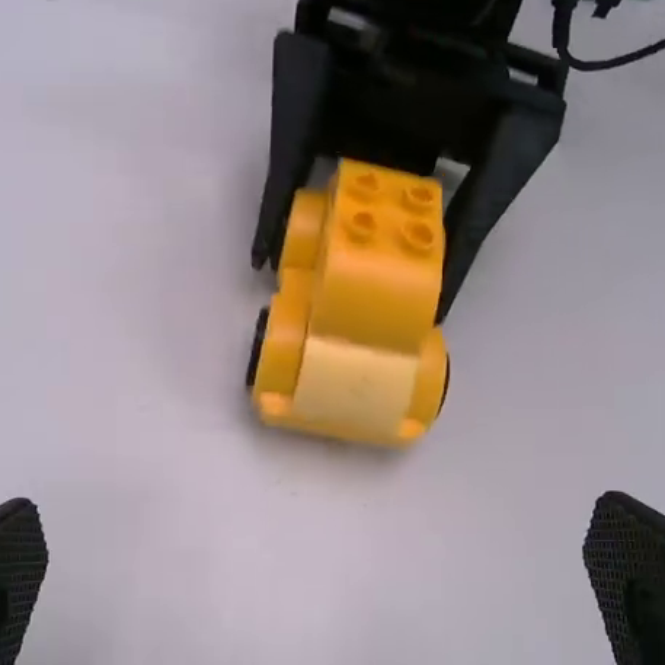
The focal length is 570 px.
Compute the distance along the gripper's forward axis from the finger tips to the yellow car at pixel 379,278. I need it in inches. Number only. 2.8
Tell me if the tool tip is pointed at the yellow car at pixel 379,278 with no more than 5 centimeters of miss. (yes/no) Yes.
